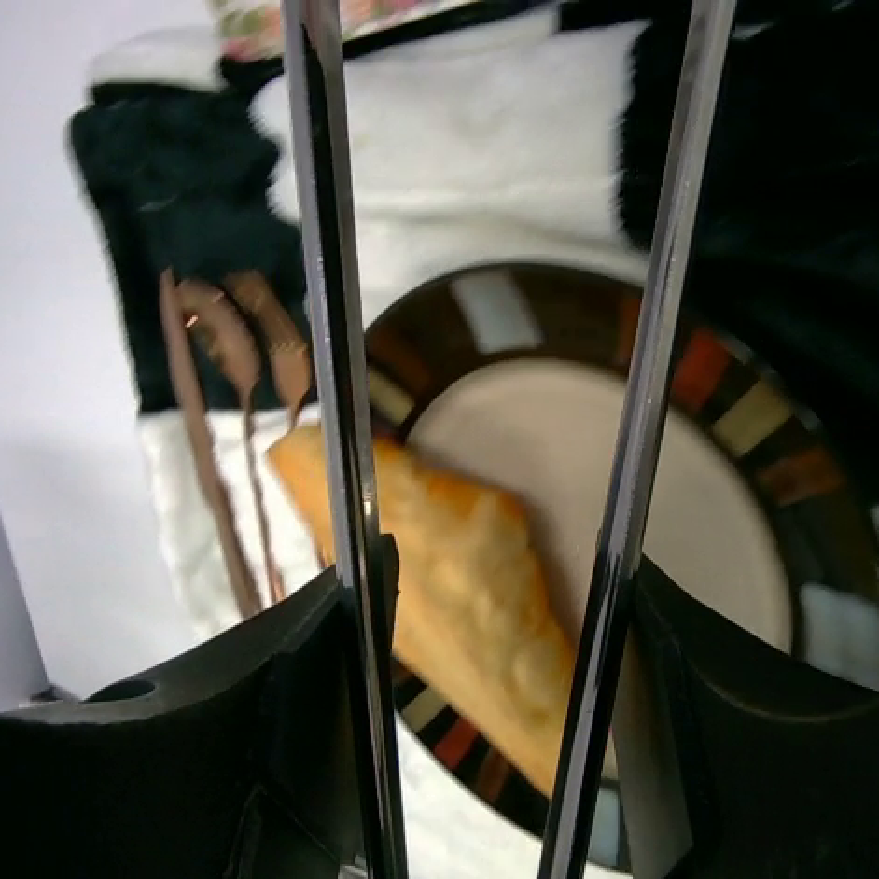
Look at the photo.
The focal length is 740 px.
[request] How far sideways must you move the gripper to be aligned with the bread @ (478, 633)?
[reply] 8 millimeters left
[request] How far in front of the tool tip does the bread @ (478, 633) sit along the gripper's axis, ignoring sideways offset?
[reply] 23 millimeters
